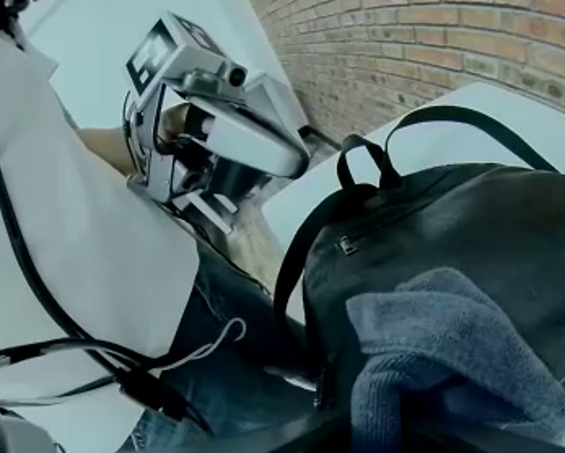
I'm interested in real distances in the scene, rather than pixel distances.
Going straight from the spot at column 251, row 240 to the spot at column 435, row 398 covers one hundred eighty centimetres.
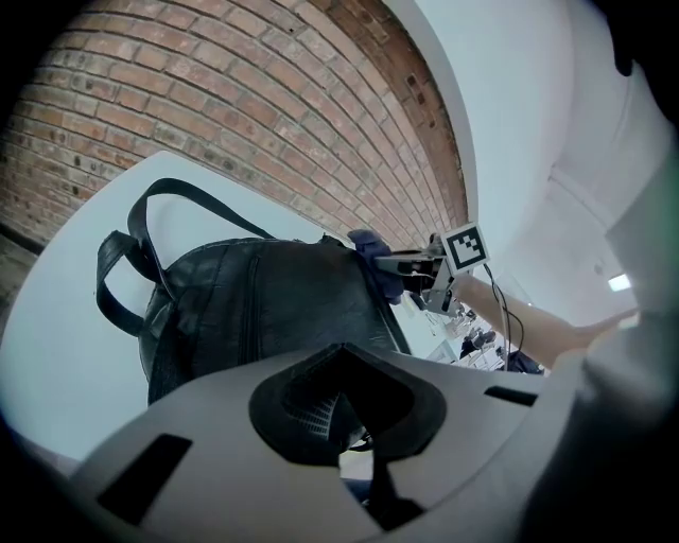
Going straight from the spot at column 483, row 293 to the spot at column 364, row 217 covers fifty-nine centimetres.
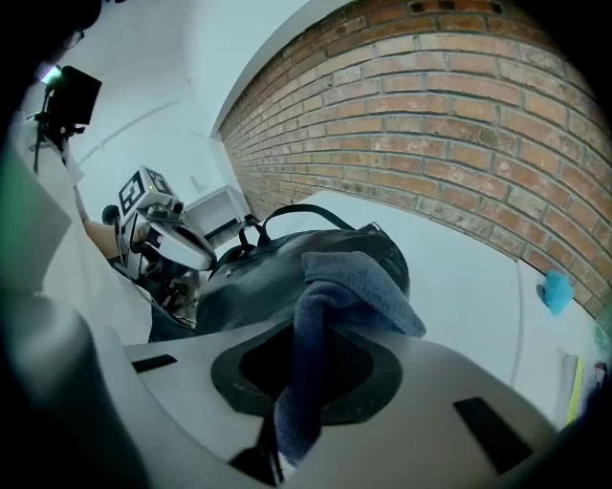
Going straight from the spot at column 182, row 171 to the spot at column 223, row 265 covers two hundred twenty-five centimetres.
